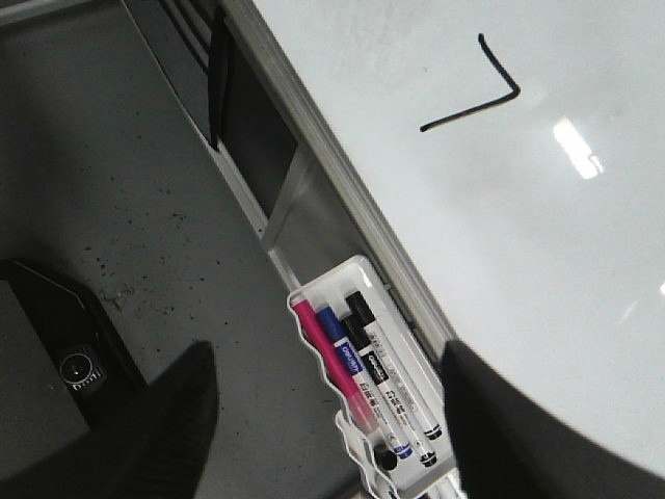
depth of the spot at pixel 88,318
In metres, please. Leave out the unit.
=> 0.922
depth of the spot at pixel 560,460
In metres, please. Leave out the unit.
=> 0.070
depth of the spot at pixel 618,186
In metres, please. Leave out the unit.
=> 0.250
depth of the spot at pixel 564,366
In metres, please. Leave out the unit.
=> 0.279
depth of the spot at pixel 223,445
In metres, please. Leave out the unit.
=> 1.013
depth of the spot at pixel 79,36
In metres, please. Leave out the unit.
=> 1.176
